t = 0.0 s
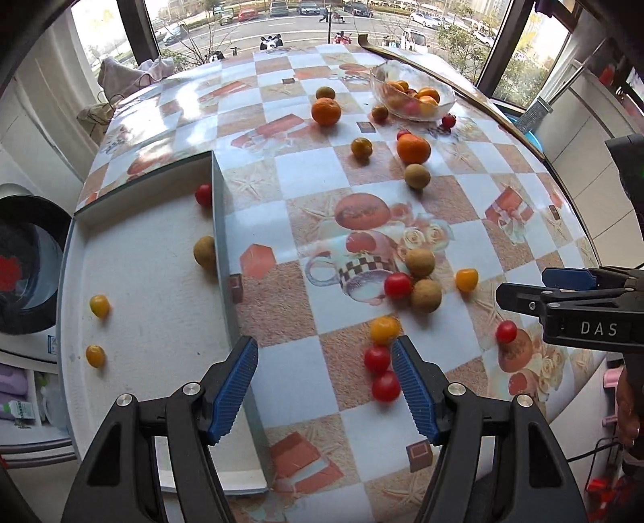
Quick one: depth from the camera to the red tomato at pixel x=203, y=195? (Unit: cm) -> 20.2
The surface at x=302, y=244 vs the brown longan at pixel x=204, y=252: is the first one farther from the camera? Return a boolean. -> true
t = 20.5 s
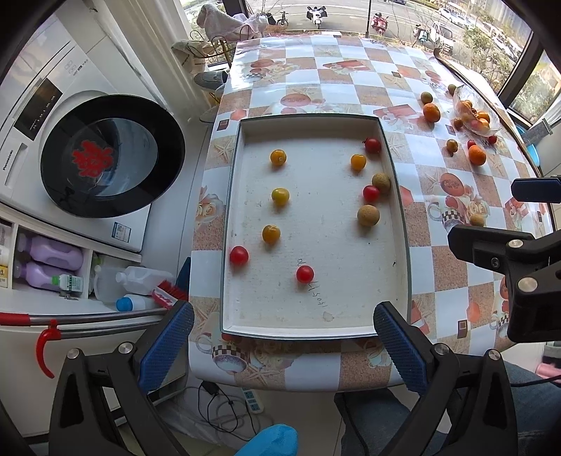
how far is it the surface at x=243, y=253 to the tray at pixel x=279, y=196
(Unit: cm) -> 8.0
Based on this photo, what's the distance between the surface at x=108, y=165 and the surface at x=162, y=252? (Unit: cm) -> 51.7
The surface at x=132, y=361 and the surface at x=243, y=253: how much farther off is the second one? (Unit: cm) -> 19.4
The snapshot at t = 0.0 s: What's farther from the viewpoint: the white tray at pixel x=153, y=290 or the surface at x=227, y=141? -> surface at x=227, y=141
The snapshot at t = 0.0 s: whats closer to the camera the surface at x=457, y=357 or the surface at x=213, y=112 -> surface at x=457, y=357
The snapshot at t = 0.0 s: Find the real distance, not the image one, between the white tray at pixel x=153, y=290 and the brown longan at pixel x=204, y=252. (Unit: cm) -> 6.8
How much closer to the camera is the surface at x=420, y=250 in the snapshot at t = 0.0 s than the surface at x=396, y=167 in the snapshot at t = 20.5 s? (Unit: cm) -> 8.3
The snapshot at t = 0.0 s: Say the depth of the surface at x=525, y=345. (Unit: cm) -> 18.0
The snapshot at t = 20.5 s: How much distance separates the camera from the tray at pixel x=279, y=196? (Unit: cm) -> 25.8
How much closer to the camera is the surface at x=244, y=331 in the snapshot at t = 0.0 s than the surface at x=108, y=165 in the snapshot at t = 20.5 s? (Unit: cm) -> 24.9
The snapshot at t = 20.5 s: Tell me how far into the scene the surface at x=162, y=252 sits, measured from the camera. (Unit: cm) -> 87.1
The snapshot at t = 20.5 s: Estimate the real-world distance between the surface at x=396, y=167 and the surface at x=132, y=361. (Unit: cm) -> 34.6
